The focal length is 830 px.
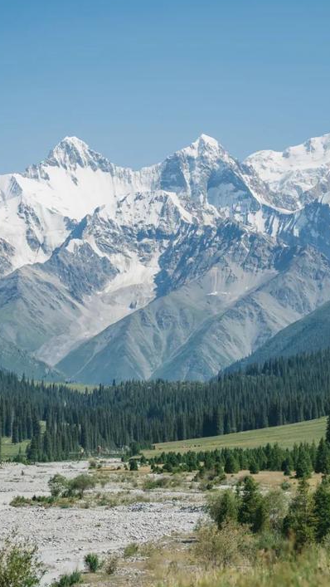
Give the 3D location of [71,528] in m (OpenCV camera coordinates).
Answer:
(-7.98, 20.17, 69.38)

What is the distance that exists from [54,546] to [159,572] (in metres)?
47.0

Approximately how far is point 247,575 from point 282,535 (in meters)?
40.1

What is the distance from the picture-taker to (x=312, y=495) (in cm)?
6008

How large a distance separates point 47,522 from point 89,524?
14.0 feet

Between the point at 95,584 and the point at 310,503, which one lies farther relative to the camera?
the point at 310,503

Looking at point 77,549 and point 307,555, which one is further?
point 77,549

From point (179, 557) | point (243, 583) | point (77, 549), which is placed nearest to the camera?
point (243, 583)

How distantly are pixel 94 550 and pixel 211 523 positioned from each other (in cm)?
1036

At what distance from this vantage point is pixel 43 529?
68.2 meters

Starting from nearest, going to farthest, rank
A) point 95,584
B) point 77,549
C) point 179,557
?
point 95,584
point 179,557
point 77,549

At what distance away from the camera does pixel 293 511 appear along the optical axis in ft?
184

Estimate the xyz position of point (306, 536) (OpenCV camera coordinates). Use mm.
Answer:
(7347, 12653, 42202)

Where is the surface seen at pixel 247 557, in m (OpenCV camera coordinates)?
(3.99, 12.76, 39.08)

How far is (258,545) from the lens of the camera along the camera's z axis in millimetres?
43912

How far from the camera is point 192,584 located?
10.5 m

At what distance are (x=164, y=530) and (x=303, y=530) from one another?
837 inches

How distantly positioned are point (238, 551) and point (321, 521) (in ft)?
29.0

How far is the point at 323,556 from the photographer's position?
37.1 ft

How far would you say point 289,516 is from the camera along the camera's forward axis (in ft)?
178

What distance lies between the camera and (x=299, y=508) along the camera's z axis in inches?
2138

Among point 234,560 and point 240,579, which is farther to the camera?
point 234,560

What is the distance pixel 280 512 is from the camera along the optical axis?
217 ft
